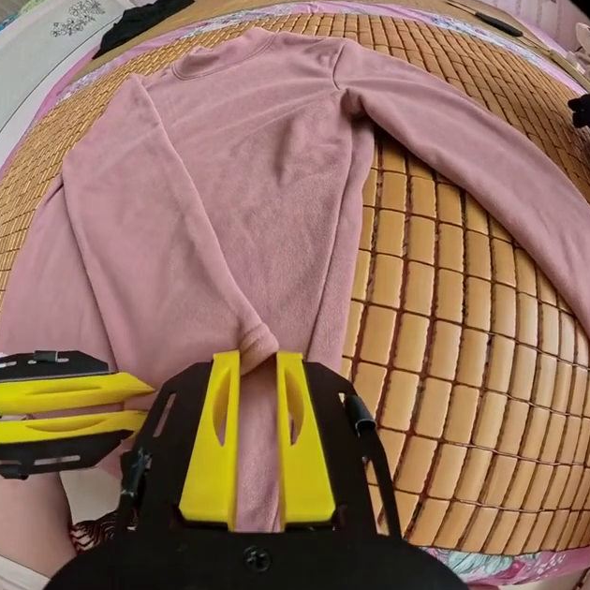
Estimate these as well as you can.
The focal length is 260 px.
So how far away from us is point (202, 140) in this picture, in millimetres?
Approximately 241 millimetres
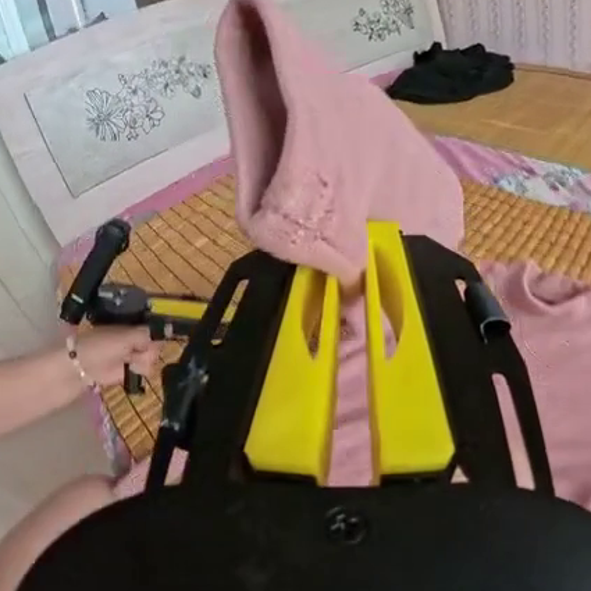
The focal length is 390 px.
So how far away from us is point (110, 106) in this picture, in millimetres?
Approximately 900 millimetres
